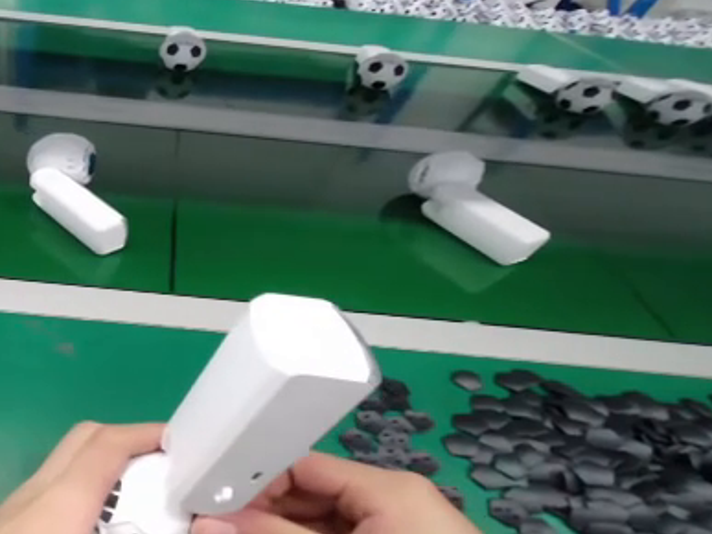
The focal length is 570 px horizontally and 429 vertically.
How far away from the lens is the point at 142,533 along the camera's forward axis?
0.659 feet

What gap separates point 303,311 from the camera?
180mm

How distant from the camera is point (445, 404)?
0.424m

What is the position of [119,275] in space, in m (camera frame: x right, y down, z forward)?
(-0.173, 0.007, 0.427)

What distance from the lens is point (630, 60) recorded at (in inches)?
95.98

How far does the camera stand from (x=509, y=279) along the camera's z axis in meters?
0.639

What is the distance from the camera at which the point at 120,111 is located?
0.793 metres

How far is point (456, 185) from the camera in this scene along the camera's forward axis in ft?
2.050

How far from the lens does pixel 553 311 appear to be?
1.935 ft

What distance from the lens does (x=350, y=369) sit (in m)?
0.162
